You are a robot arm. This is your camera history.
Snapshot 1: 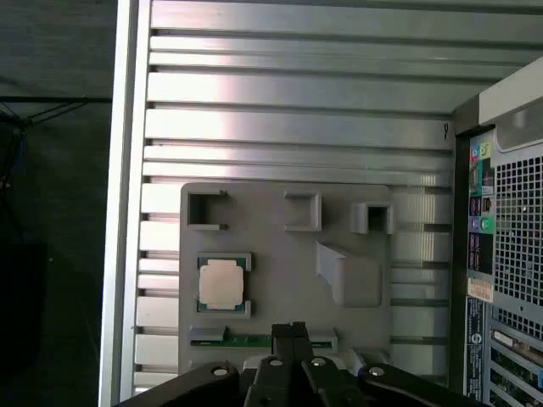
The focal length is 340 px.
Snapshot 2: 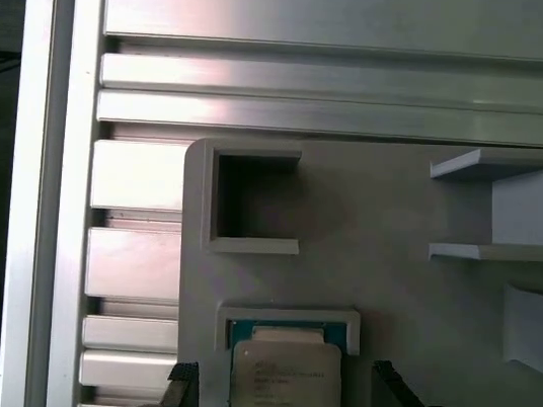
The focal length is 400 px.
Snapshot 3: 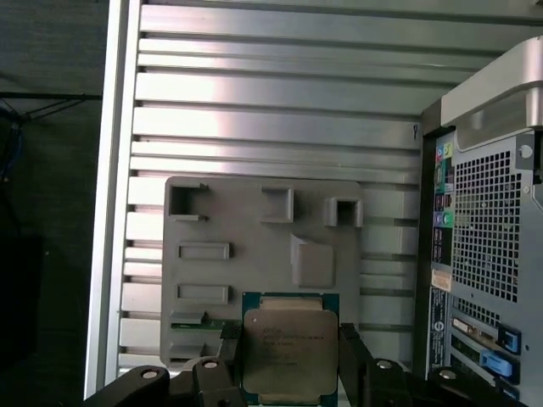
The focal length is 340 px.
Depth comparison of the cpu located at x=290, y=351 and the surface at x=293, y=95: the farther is the surface at x=293, y=95.
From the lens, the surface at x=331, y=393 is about 6 inches away.
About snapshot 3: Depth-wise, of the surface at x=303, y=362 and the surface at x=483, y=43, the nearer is the surface at x=303, y=362.
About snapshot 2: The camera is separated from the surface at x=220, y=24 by 7 inches.
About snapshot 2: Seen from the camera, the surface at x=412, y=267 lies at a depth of 7 inches.
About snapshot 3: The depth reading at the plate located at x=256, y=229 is 15 inches.
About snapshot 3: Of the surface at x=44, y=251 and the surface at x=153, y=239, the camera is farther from the surface at x=44, y=251.
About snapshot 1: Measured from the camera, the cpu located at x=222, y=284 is 13 inches away.
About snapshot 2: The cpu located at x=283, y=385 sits 6 inches from the camera.
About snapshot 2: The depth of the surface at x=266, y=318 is 6 inches.
